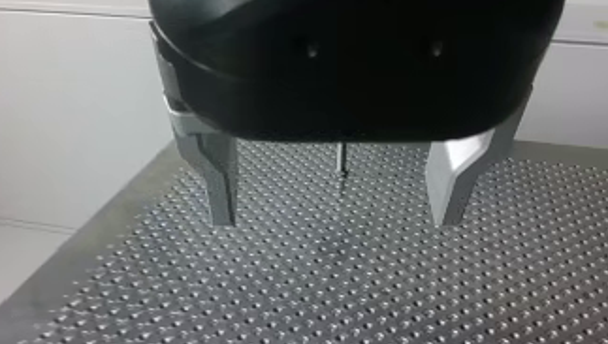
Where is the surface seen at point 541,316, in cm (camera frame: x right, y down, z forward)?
(20.6, 12.6, 49.9)

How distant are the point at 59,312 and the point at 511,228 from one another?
1.510ft

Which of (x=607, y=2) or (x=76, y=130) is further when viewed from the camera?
(x=76, y=130)

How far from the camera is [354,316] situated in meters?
0.50

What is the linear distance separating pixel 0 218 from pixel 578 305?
177.9 cm

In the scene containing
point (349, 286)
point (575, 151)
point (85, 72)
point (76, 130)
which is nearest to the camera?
point (349, 286)

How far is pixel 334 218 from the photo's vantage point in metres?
0.64

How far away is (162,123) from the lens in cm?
149.0

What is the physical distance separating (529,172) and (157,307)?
0.49 m

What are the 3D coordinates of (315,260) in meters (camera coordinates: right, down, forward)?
(0.011, 0.088, 0.567)

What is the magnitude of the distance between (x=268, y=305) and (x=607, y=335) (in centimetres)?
28.7

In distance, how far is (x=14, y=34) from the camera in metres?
1.47

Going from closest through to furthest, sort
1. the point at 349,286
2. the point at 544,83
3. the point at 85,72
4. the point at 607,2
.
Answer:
the point at 349,286
the point at 544,83
the point at 607,2
the point at 85,72

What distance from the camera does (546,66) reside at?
3.936 feet

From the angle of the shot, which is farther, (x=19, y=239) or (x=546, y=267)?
(x=19, y=239)

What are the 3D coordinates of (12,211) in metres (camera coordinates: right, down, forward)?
(-0.917, 0.124, 1.781)

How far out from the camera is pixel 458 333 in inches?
18.96

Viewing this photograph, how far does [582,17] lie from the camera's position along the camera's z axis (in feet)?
4.13

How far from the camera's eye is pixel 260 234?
608 millimetres

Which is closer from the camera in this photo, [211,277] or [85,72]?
[211,277]

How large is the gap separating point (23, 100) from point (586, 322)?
1508 mm

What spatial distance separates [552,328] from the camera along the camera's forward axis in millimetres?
487

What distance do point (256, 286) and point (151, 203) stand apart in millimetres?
199
